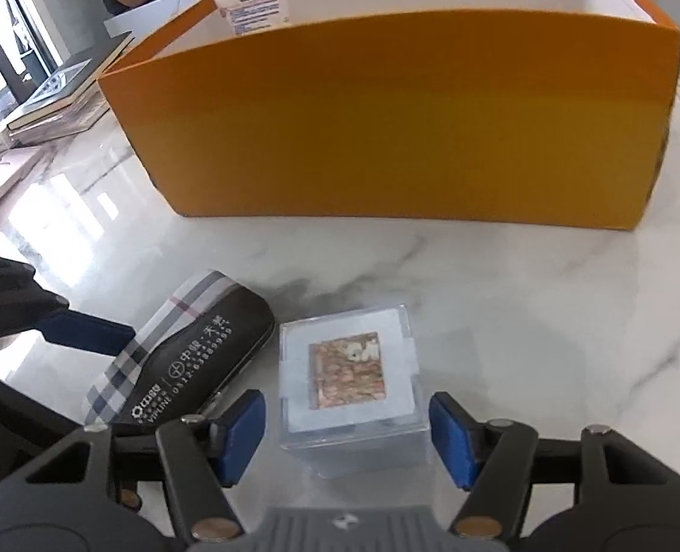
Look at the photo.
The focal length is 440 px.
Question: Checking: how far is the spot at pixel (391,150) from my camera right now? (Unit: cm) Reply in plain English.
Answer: Around 20.8 centimetres.

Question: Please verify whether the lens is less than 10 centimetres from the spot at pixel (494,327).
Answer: No

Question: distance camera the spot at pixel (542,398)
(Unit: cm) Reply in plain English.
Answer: Somewhere near 16.3 centimetres.

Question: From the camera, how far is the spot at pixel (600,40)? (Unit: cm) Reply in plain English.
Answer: Estimated at 13.4 centimetres.

